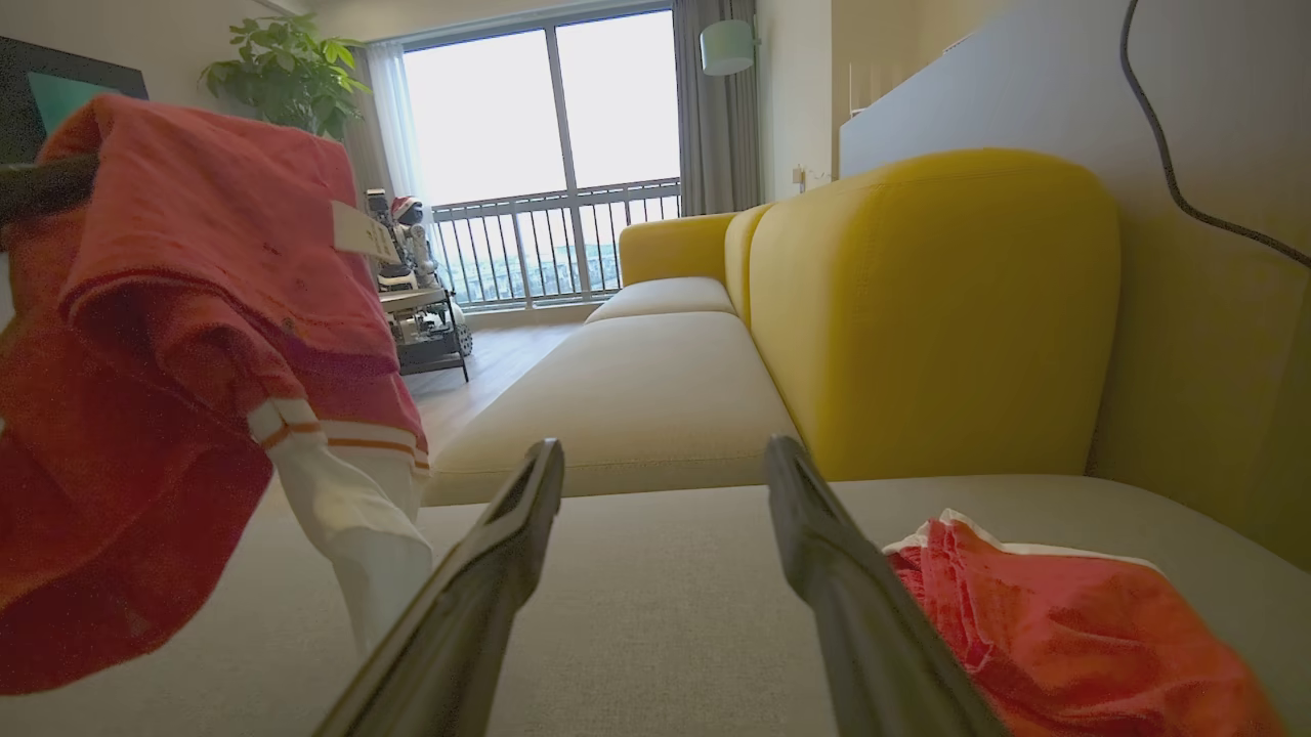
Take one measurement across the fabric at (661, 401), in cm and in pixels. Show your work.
Actual span ≈ 51.5 cm
Endpoints: (478, 414), (776, 394)
Span in the image = √((776 - 478)² + (414 - 394)²) = 299 px
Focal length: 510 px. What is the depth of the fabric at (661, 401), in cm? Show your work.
Depth = focal length · actual span / span in the image = 510 · 51.5 / 299 = 87.8 cm
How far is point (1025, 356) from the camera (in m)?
0.555
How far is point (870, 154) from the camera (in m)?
1.407
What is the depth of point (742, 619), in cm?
32.1
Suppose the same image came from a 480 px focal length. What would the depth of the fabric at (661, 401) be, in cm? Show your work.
Depth = focal length · actual span / span in the image = 480 · 51.5 / 299 = 82.7 cm
